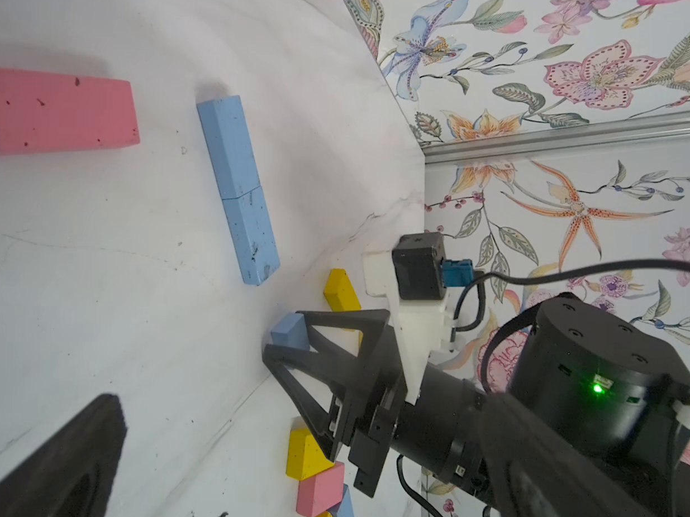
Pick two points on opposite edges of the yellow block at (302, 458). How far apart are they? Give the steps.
Actual span ≈ 3.4 cm
Edges: (288, 440), (314, 474)
Apparent span = √((314 - 288)² + (474 - 440)²) = 43 px
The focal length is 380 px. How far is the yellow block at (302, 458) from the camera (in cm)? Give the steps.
Distance from the camera = focal length × actual span / apparent span = 380 × 3.4 / 43 = 30.0 cm
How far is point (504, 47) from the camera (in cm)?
58.9
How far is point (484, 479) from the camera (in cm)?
20.9
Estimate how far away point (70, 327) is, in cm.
16.5
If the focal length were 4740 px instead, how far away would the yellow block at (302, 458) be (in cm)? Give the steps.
Distance from the camera = focal length × actual span / apparent span = 4740 × 3.4 / 43 = 374.8 cm
